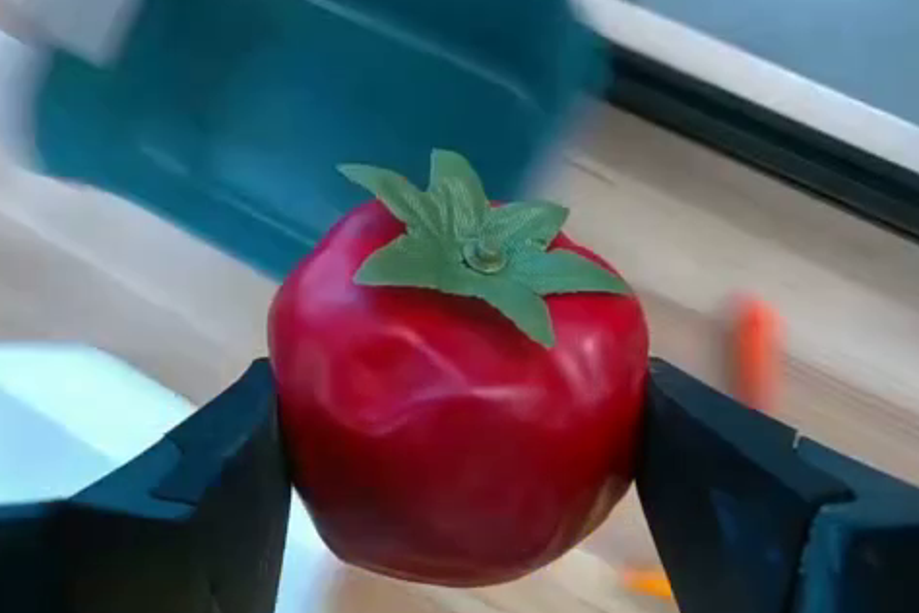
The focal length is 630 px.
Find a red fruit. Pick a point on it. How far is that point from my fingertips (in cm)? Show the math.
Where the fingertips would meet: at (479, 385), depth ≈ 10.9 cm
Red fruit: at (460, 429), depth ≈ 8.1 cm
Ahead = object depth - fingertip depth = 8.1 - 10.9 = -2.8 cm
Right of the fingertips ≈ -0.5 cm
Down from the fingertips ≈ 0.1 cm
Straight-line distance = √(ahead² + right² + down²) = √((-2.8)² + (-0.5)² + 0.1²) = 2.8 cm
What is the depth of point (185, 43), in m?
0.29
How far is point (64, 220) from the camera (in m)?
0.34
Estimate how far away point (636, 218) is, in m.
0.28
